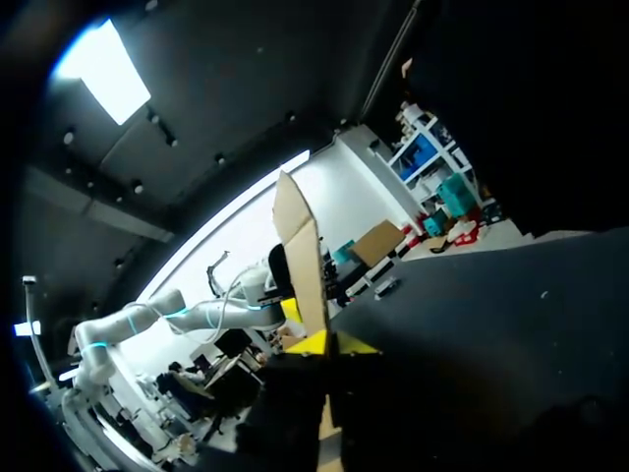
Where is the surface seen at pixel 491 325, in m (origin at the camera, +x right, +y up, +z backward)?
(0.229, -0.103, -0.208)

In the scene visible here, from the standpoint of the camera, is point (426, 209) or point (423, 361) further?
point (426, 209)

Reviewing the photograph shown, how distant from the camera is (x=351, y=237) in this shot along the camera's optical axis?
3380 millimetres

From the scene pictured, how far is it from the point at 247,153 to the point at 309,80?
1626 mm

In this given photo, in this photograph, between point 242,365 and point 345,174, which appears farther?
point 345,174

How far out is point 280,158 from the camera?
10.317ft

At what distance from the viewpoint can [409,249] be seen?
346.0 cm

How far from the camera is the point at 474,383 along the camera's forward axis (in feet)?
0.52

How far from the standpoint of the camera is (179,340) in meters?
2.65

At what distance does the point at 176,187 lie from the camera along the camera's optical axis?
2482mm

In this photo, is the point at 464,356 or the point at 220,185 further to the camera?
the point at 220,185

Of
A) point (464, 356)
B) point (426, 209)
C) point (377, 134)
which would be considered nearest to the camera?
point (464, 356)

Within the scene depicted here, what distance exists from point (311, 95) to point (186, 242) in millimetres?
3047

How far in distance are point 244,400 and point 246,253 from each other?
2.29 m

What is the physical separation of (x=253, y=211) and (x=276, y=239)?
24.71 inches

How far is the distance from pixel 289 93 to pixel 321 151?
1.33m

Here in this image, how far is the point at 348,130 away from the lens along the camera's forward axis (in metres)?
3.33

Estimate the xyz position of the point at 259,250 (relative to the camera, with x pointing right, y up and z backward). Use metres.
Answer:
(-1.091, 0.037, -3.138)

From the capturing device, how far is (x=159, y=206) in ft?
8.14

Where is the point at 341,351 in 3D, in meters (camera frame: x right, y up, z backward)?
(0.006, -0.045, -0.087)

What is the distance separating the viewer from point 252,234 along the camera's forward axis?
315.1 centimetres

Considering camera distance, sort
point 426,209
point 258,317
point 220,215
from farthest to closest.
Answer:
point 426,209 > point 220,215 > point 258,317

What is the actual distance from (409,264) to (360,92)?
3444 millimetres
